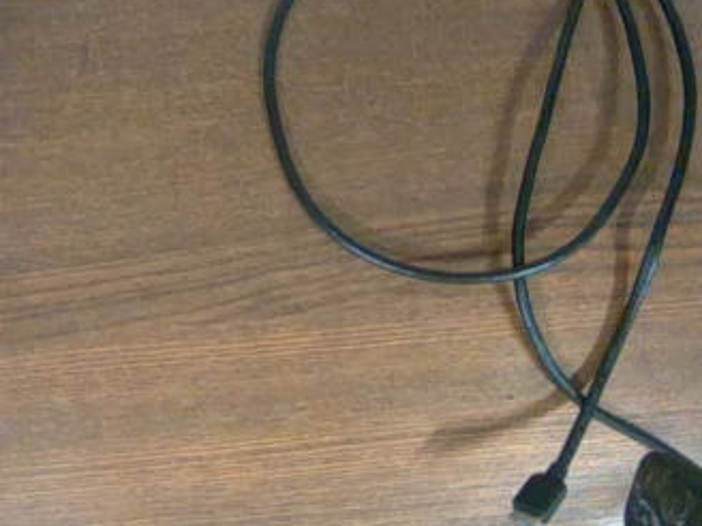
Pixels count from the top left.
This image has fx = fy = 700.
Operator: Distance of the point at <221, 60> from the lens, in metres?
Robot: The camera is 0.342 metres from the point at <221, 60>.
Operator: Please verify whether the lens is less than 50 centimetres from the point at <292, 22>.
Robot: Yes
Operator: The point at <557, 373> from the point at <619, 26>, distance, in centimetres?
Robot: It's about 17.9 centimetres.
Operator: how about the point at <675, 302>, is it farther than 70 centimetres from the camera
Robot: No
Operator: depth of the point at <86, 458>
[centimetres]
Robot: The point at <86, 458> sits about 31.6 centimetres away.
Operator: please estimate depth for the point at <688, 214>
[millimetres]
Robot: Close to 349 millimetres.
